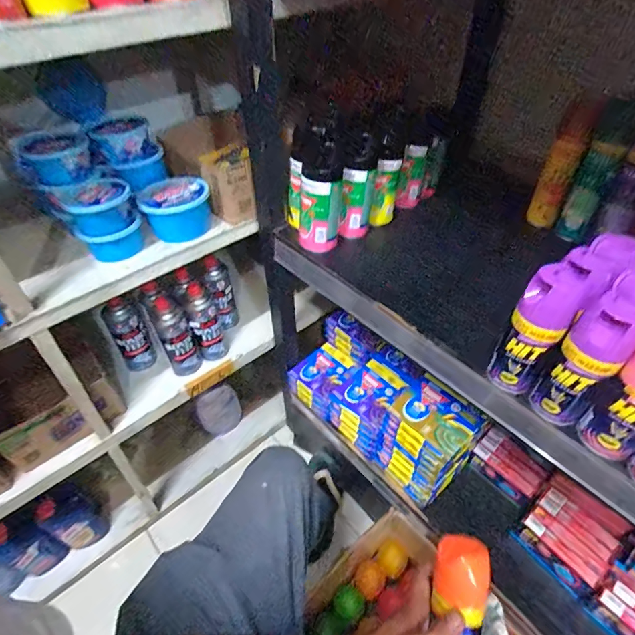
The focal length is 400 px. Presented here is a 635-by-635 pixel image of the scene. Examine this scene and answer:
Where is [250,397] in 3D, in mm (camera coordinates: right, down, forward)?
(-208, 250, 1253)

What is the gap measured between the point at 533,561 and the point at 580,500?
144 millimetres

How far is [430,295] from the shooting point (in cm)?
82.7

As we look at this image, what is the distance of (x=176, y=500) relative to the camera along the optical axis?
3.440 ft

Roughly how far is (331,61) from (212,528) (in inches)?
27.98

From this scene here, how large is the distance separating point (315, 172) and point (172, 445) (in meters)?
0.866

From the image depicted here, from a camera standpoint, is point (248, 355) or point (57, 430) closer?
point (57, 430)

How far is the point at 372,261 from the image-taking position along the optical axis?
2.570 feet

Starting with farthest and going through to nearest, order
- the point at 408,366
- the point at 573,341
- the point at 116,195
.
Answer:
1. the point at 408,366
2. the point at 116,195
3. the point at 573,341

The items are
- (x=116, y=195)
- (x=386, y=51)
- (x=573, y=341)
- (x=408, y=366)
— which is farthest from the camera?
(x=408, y=366)

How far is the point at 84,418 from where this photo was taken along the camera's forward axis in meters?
0.752

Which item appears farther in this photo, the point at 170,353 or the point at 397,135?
the point at 170,353

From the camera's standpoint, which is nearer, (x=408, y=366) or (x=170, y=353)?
(x=170, y=353)

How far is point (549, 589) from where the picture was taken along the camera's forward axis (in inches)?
28.03

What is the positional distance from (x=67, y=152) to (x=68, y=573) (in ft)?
3.036

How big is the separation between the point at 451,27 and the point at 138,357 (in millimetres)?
865

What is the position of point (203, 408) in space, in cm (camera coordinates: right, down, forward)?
(-31.1, 24.7, 109.0)

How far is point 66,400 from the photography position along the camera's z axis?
2.319ft

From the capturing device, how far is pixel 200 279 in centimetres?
86.5

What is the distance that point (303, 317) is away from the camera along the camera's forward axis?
3.291 ft

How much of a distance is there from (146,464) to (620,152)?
4.049ft

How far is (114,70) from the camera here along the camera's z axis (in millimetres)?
716

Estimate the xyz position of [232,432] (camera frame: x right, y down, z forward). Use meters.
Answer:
(-0.252, 0.343, 1.191)
